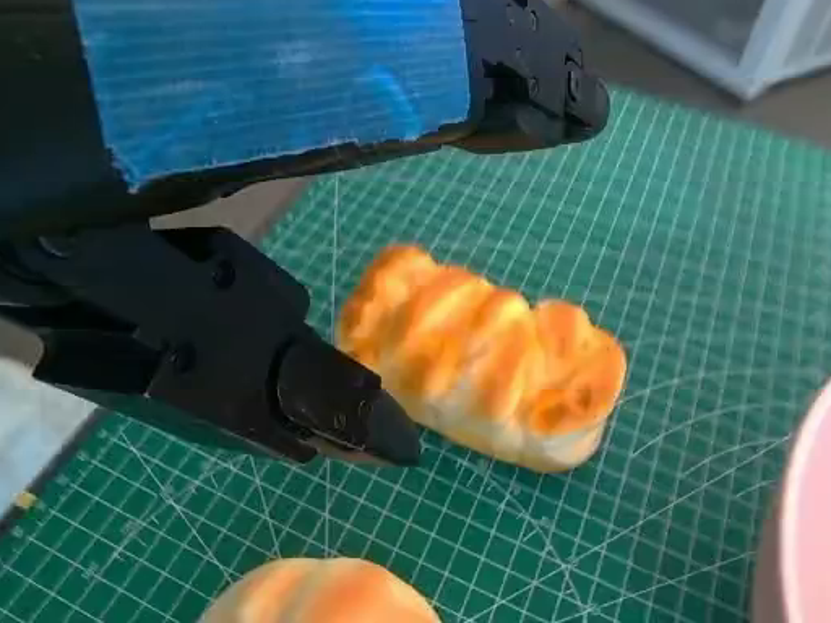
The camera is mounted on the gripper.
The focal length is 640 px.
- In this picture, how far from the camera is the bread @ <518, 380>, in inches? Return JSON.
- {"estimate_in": 8.4}
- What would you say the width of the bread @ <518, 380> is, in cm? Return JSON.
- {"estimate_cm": 5.6}
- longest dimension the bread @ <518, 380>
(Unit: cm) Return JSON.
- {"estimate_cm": 10.2}
